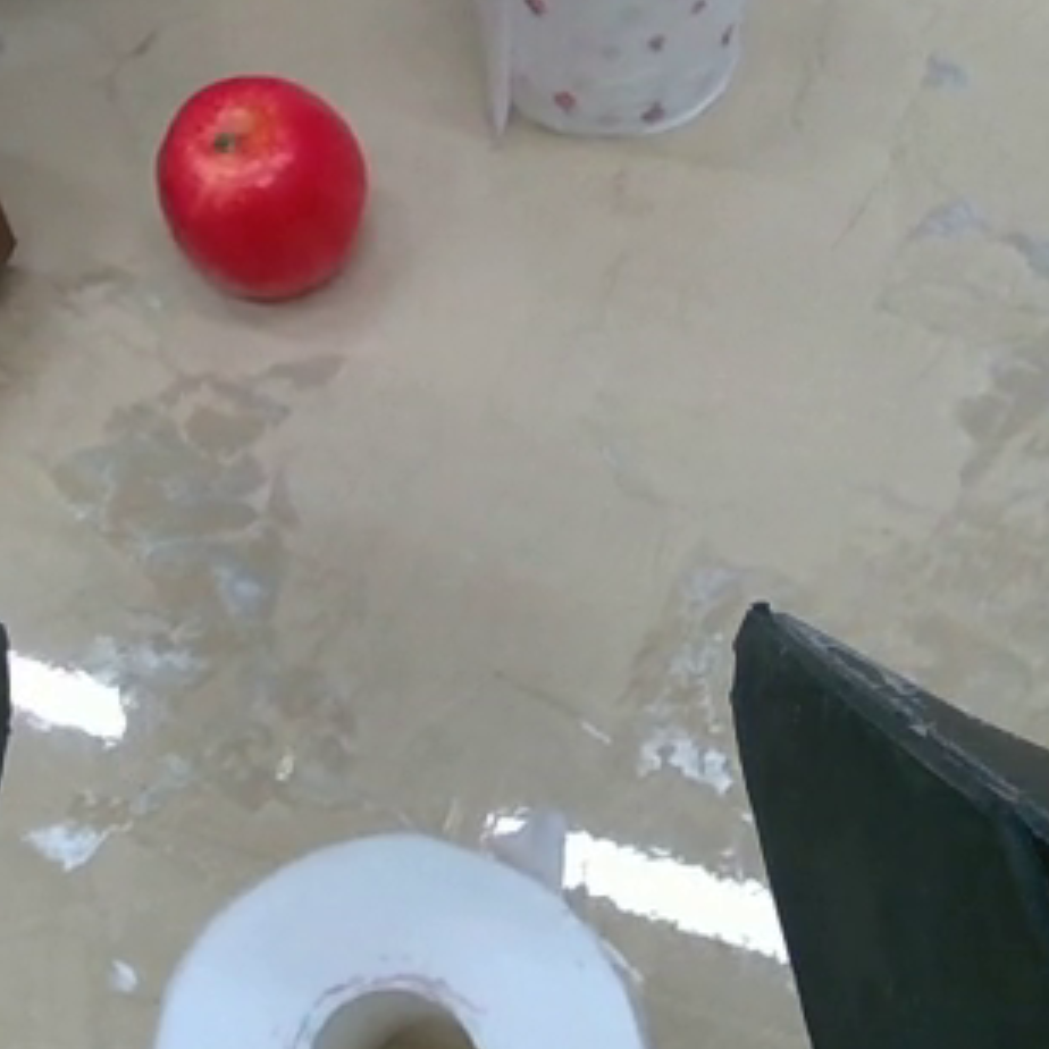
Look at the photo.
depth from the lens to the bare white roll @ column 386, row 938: Approx. 303 millimeters.
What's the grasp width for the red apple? Approx. 73 millimeters.
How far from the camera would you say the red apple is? Approx. 464 millimeters.
